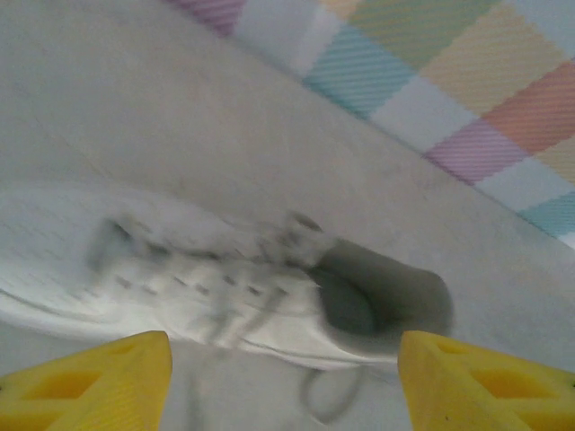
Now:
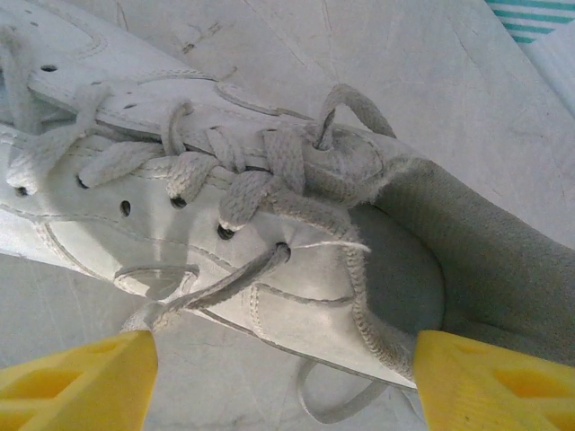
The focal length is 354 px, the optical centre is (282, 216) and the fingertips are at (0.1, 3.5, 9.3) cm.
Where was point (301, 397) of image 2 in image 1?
[305, 407]
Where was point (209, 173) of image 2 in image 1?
[242, 266]
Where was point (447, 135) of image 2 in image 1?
[343, 192]
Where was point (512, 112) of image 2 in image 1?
[376, 161]
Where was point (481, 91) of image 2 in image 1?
[352, 157]
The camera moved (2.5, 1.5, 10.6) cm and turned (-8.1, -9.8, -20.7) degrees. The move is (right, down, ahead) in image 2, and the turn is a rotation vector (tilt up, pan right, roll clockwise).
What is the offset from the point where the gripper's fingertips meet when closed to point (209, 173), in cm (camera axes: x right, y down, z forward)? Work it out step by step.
Same point in image 1: (242, 266)
Lens distortion: small
Without the rotation = (242, 266) rotated by (8.1, 9.8, 20.7) degrees = (296, 210)
Shift in x = 296 - 209 = 87 px
Pixels from centre = 296 - 282 = 14 px
Depth = (focal length * move right - pixels from centre * move ahead) / shift = (354 * 2.5 - 14 * 10.6) / 87 = (885 - 148.4) / 87 = 736.6 / 87 = 8.5 cm
Right of the camera = (x - centre x) * depth / focal length = (209 - 282) * 8.5 / 354 = -1.8 cm
Down from the camera = (y - centre y) * depth / focal length = (173 - 216) * 8.5 / 354 = -1.0 cm
From the fingertips = (right, down, depth) - fingertips = (-1.8, -1.0, 8.5) - (0.1, 3.5, 9.3) = (-1.9, -4.5, -0.8) cm
Between the fingers? no
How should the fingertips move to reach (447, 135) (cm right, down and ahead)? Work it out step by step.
Same point in image 1: (343, 192)
Lens distortion: small
Without the rotation = (343, 192) rotated by (8.1, 9.8, 20.7) degrees = (422, 176)
Shift in y = 176 - 135 = 41 px
Pixels from centre = 176 - 216 = -40 px
Depth = (focal length * move down - pixels from centre * move ahead) / shift = (354 * 1.5 - (-40) * 10.6) / 41 = (531 - (-424)) / 41 = 955 / 41 = 23.3 cm
Right of the camera: about 11.0 cm
Down from the camera: about -5.4 cm
From the fingertips = (right, down, depth) - fingertips = (11.0, -5.4, 23.3) - (0.1, 3.5, 9.3) = (10.9, -8.9, 14.0) cm
Between the fingers? no
